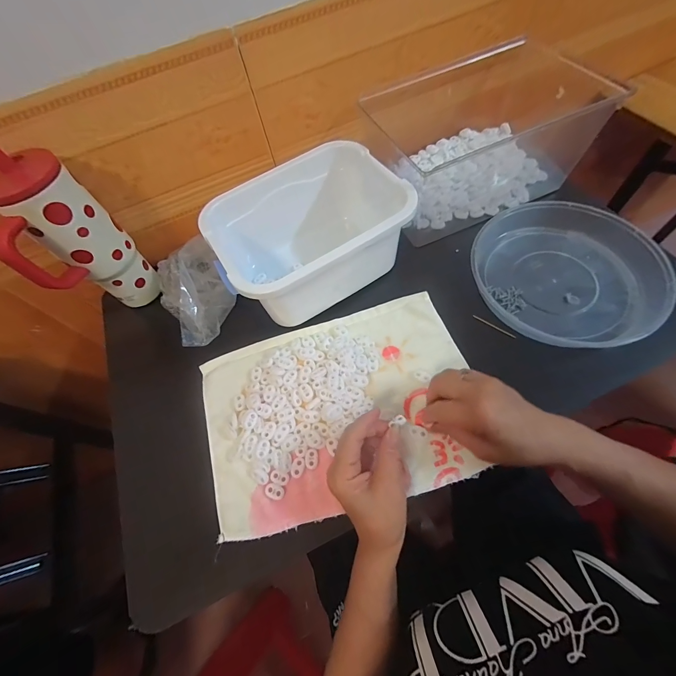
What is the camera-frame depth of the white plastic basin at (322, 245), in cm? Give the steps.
Edges: (233, 287), (411, 184)
Real size across the view ~ 30.5 cm
Size in pixels = sqrt((411 - 233)**2 + (287 - 184)**2) = 206 px
Focal length ~ 320 px
Distance = focal length * real size / size in pixels = 320 * 30.5 / 206 = 47.4 cm
